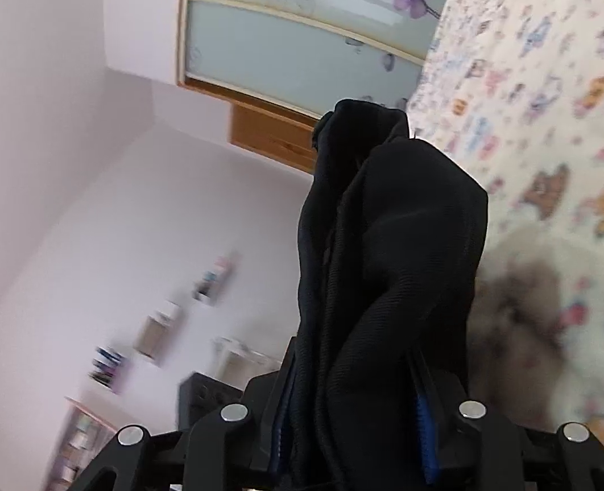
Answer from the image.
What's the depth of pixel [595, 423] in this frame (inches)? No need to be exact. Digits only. 3
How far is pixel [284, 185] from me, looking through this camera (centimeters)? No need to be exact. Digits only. 362
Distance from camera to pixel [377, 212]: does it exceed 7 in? Nope.
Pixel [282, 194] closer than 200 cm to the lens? Nope.
